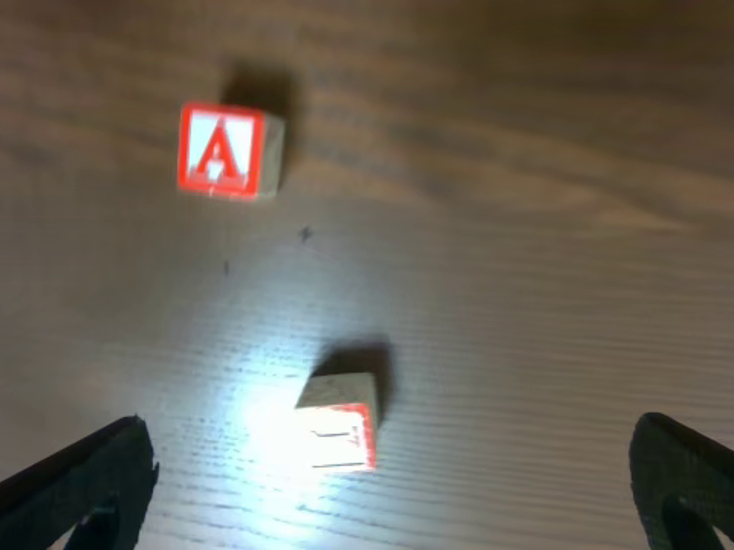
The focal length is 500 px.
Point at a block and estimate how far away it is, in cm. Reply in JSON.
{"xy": [230, 139], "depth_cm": 17.1}
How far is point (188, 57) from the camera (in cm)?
19.7
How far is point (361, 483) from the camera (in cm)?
23.3
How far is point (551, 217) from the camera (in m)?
0.204
